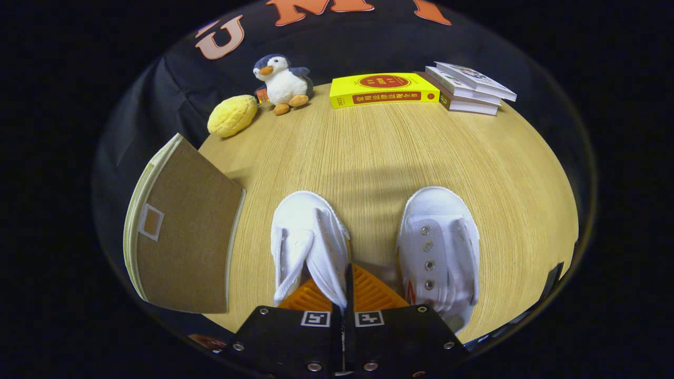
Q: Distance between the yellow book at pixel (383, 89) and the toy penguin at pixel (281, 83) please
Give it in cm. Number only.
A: 25.6
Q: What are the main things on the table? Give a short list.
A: White shoes, plush penguin, yellow object, books, brown box-like object
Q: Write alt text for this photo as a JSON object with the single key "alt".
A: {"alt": "Fisheye view from a gripper over a wooden table with white shoes, books, a plush penguin and a yellow object"}
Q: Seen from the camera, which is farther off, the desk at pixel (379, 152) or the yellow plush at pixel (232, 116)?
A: yellow plush
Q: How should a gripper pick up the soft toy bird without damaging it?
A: Grip its body gently
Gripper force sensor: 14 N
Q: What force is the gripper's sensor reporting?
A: 14 N
